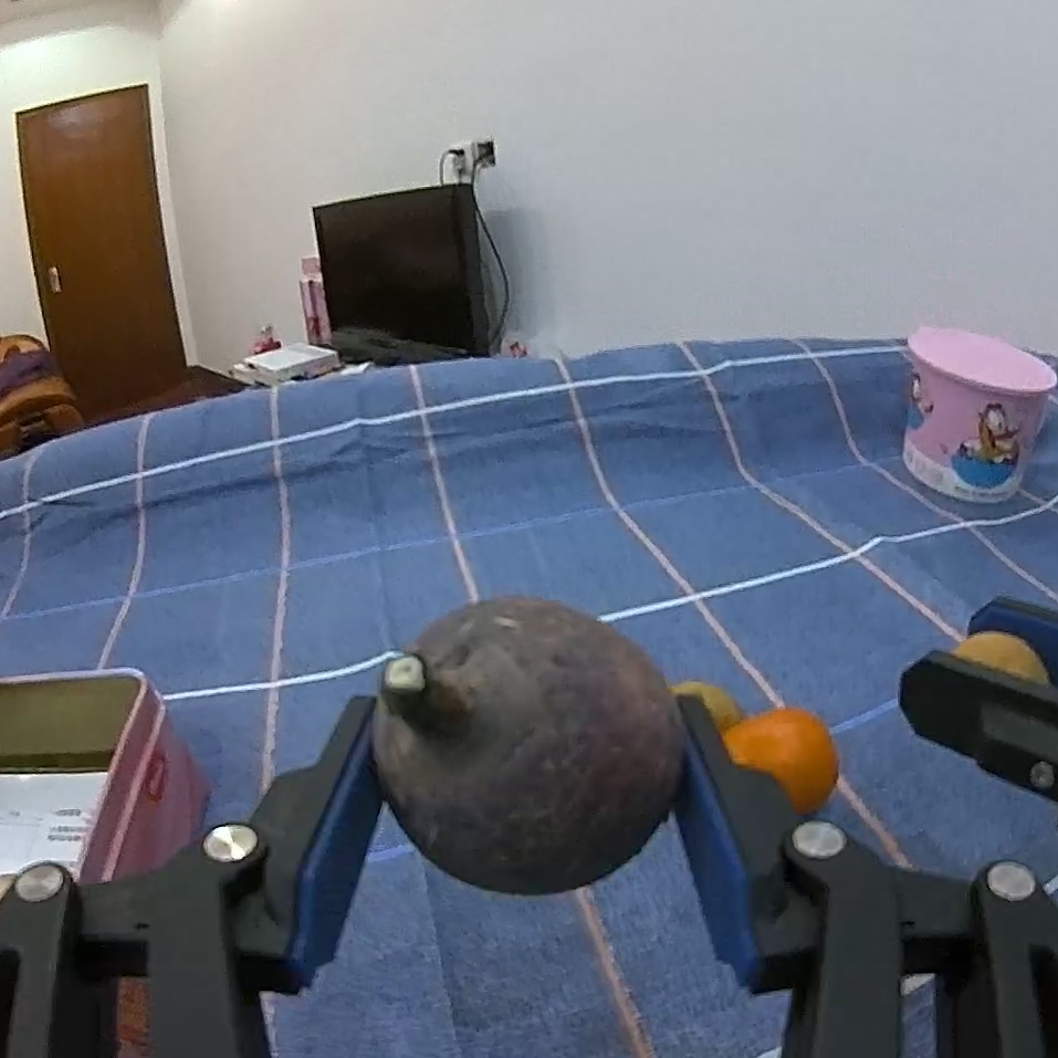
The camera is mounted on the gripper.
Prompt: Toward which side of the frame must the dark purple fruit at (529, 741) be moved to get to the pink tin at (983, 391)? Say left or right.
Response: right

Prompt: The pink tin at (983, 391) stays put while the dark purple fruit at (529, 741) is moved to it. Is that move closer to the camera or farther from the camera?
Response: farther

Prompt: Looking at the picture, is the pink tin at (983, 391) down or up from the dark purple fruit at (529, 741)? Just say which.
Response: up

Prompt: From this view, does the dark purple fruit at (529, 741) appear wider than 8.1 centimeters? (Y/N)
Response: N

